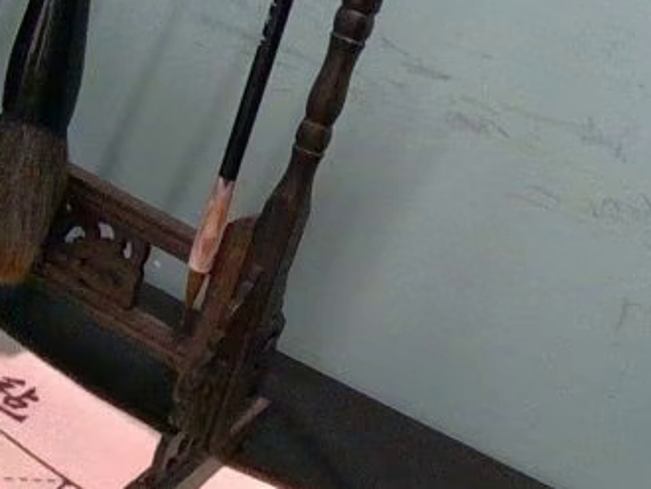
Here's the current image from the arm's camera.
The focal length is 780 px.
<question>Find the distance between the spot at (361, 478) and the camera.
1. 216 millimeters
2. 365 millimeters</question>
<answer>2. 365 millimeters</answer>
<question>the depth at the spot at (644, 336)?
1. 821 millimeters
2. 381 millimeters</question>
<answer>2. 381 millimeters</answer>
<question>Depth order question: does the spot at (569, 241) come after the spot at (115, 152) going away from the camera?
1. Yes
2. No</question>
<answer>2. No</answer>
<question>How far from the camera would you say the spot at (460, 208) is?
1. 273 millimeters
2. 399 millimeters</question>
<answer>2. 399 millimeters</answer>
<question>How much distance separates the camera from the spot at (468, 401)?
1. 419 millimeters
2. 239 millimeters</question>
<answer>1. 419 millimeters</answer>
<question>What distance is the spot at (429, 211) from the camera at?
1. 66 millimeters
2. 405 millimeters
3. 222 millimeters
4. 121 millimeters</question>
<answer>2. 405 millimeters</answer>
